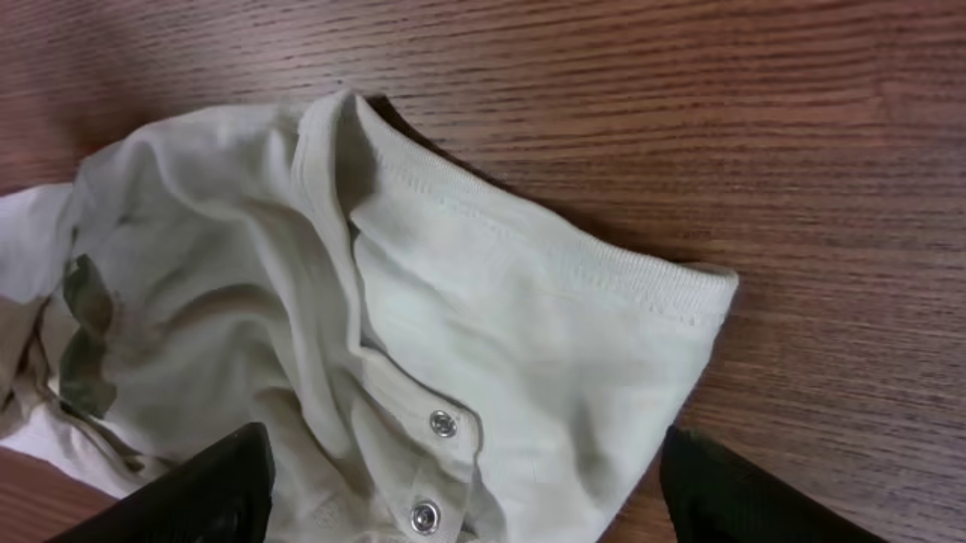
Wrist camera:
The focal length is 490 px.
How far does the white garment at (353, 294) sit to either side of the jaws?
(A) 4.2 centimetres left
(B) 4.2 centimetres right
A
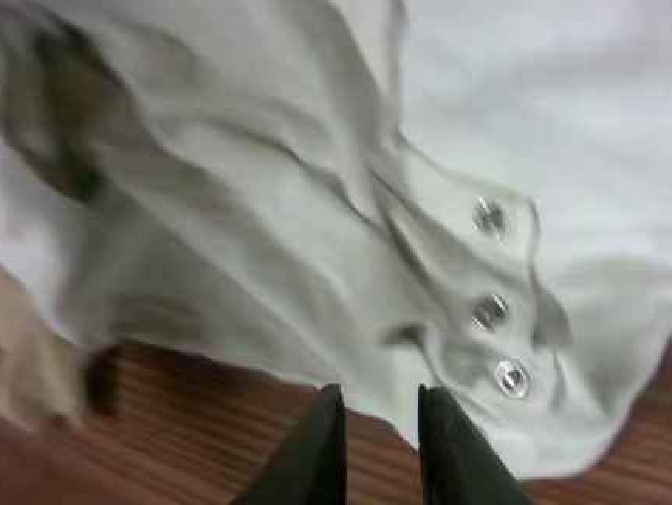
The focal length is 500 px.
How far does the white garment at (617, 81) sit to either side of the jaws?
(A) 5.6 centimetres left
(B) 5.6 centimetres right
B
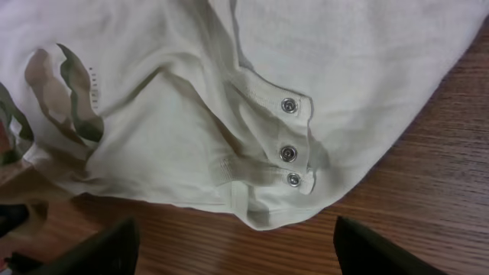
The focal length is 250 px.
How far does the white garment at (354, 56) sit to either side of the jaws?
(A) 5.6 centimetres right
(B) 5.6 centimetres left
A
